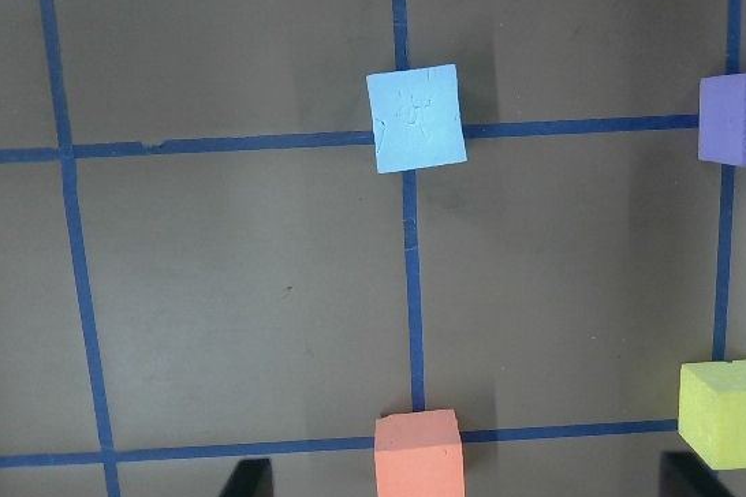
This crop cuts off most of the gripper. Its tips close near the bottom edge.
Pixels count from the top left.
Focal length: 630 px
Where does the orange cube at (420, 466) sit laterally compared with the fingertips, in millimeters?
left: 10mm
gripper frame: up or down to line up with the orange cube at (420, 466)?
down
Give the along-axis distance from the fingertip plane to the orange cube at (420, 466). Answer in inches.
10.8in
